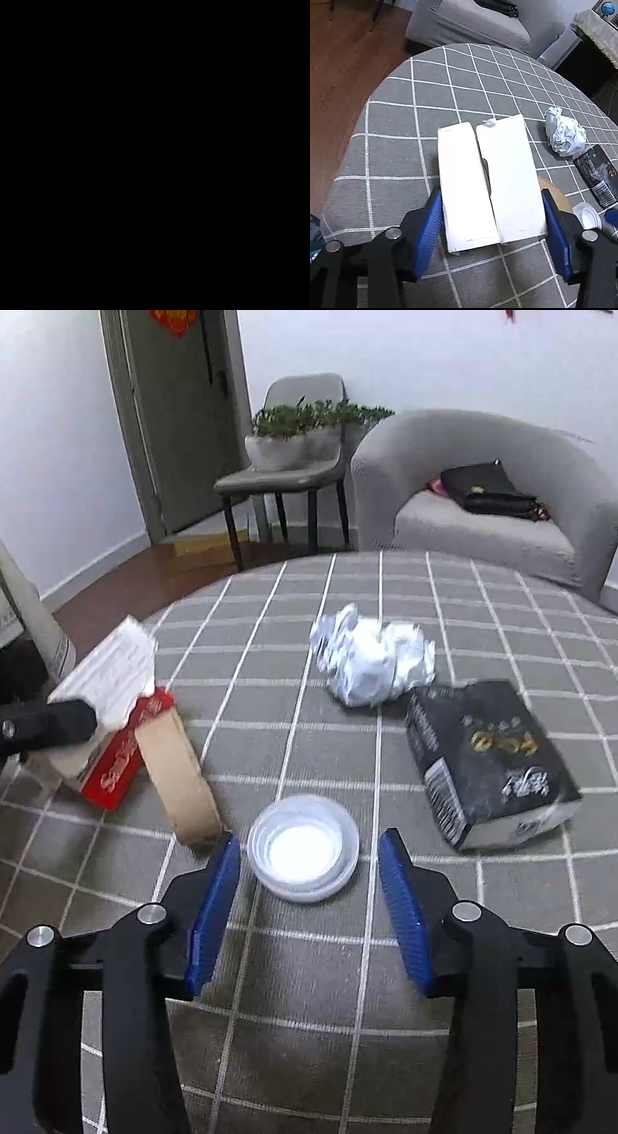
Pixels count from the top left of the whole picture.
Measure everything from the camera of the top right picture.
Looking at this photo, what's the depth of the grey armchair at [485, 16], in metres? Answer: 0.853
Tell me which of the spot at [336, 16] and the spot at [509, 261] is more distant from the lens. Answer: spot at [336, 16]
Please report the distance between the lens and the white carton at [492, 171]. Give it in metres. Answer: 0.119
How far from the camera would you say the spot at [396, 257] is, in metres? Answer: 0.071
